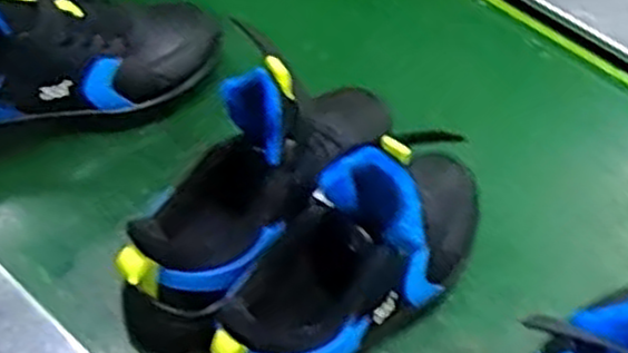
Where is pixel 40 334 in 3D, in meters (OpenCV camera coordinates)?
(-0.196, 0.114, 0.598)

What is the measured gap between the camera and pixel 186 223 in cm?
62.1

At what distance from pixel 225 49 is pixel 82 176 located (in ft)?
0.596

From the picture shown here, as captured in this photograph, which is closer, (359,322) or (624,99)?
(359,322)

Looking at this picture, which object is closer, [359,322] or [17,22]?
[359,322]

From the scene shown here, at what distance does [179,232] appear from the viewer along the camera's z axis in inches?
24.47

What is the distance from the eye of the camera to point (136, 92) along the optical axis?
73.8 centimetres

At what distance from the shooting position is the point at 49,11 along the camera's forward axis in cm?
68.9

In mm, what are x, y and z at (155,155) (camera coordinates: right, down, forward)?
(-150, -20, 796)

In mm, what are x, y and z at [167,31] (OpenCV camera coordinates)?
(-130, -129, 750)

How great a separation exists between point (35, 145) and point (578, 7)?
549 millimetres

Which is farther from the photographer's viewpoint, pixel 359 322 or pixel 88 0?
pixel 88 0

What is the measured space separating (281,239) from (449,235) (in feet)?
0.545

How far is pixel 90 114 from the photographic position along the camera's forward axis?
73.4 centimetres

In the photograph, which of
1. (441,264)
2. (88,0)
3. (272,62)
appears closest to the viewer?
(272,62)

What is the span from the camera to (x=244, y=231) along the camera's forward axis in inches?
23.36

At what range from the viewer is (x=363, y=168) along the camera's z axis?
1.816 ft

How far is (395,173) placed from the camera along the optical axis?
553 millimetres

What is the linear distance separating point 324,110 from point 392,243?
0.691 ft

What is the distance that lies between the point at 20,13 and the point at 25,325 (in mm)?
258

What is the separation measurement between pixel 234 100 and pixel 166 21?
187 mm

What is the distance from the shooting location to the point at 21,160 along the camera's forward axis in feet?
2.389

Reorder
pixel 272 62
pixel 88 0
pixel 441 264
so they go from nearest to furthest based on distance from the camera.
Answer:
pixel 272 62, pixel 441 264, pixel 88 0
